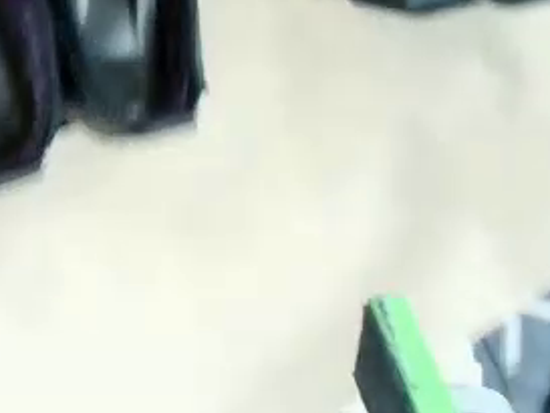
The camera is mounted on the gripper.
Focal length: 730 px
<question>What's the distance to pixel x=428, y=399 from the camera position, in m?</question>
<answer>0.112</answer>
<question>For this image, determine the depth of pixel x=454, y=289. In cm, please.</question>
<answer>67.6</answer>
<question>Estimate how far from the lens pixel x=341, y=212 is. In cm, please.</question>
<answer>57.6</answer>
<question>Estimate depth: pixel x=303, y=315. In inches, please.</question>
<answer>22.4</answer>
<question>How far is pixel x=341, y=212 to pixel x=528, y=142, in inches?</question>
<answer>10.2</answer>
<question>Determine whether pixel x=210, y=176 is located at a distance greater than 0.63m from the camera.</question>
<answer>no</answer>
